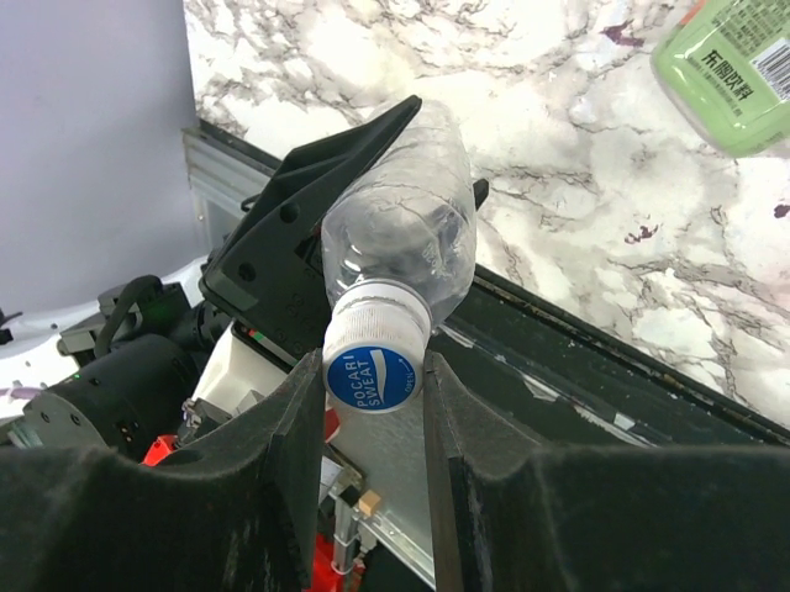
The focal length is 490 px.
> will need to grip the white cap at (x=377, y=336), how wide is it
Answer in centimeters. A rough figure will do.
3 centimeters
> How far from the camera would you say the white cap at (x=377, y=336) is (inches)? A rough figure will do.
5 inches
